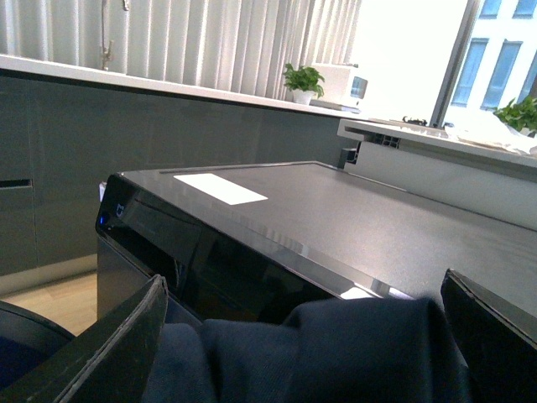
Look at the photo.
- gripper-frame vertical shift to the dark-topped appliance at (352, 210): down by 0.196 metres
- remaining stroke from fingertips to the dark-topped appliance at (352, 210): 0.369 metres
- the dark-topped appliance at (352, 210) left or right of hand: right
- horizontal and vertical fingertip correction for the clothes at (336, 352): right by 0.013 metres, down by 0.023 metres
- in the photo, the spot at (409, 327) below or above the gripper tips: below
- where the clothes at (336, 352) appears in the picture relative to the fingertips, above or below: below
